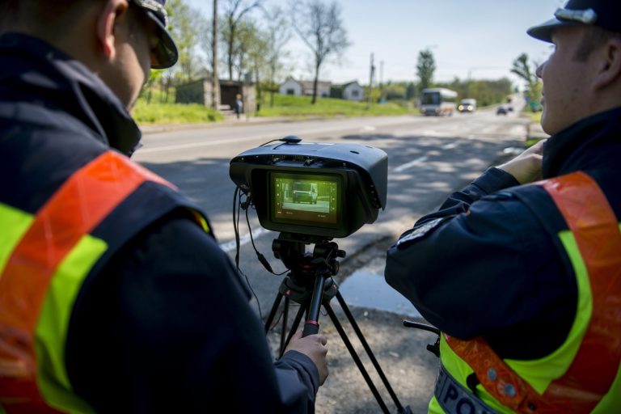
**What's the depth to the camera lens housing at column 313, row 185?
A. 188.8 cm
B. 109.1 cm**
B. 109.1 cm

**Work out how far the camera display screen at column 305, row 199 is from the camera's viewpoint.
A. 12.9 cm
B. 54.2 cm
C. 111.1 cm
D. 26.5 cm**
C. 111.1 cm

**How far is the camera lens housing at column 313, row 185 to the camera display screen at column 305, row 199?
A. 5.4 cm
B. 3.4 cm**
B. 3.4 cm

